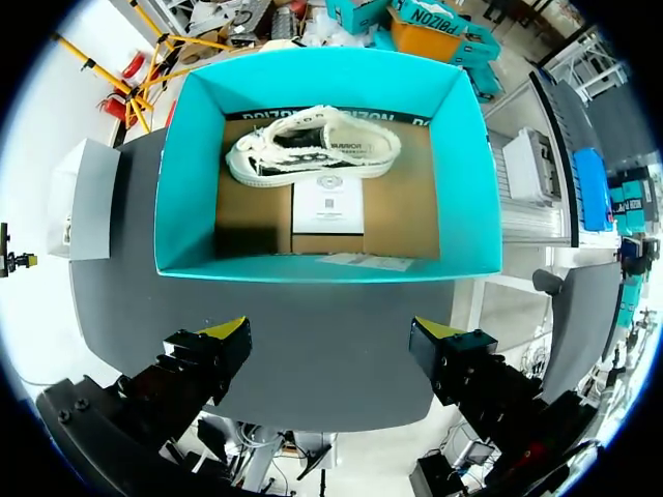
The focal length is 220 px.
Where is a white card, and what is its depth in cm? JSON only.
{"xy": [327, 202], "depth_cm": 34.6}
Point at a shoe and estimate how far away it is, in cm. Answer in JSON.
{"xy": [342, 142], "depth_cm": 30.9}
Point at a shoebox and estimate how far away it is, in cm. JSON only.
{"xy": [224, 230], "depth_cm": 34.2}
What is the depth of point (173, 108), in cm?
98.8
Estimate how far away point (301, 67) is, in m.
0.224
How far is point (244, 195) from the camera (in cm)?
34.1
